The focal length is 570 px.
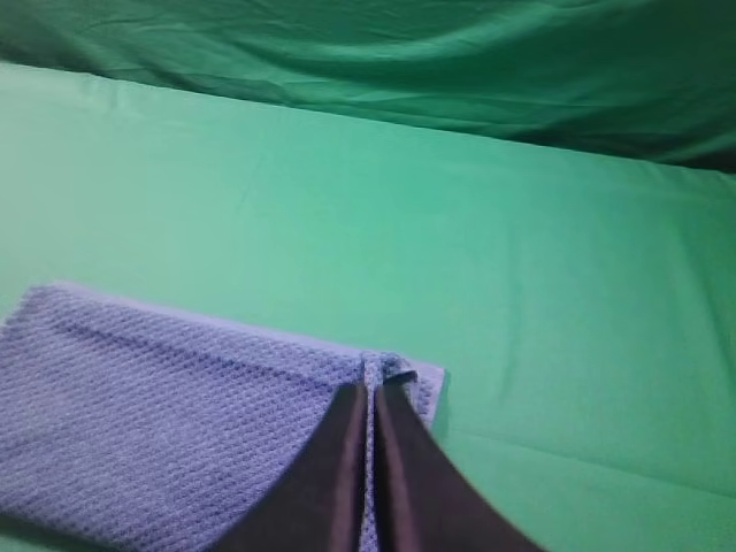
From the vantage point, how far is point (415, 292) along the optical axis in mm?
555

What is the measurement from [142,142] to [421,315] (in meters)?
0.401

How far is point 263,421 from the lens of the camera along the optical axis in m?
0.461

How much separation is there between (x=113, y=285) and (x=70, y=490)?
20.4cm

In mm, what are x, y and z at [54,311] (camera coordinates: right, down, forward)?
(-286, 45, 522)

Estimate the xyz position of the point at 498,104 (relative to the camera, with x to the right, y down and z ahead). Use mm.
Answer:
(150, -181, 655)

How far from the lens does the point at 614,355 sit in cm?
51.2

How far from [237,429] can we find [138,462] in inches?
3.16

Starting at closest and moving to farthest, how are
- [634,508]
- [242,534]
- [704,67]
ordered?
[242,534], [634,508], [704,67]

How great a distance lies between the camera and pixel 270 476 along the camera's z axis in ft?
1.439

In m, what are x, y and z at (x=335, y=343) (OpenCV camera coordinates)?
(-0.031, 0.076, 0.527)

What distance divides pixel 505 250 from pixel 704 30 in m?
0.272

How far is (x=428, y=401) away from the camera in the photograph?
489 millimetres

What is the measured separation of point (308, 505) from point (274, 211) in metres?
0.558

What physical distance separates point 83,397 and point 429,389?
29.6 cm

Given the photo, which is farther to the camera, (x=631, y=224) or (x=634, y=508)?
(x=631, y=224)

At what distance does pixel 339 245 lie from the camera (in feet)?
1.934

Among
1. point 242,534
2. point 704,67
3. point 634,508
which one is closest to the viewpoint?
point 242,534

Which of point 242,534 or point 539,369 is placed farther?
point 539,369

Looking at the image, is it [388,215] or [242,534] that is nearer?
[242,534]

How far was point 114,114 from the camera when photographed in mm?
710

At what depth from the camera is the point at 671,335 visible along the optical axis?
0.521 m

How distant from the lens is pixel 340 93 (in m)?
0.698
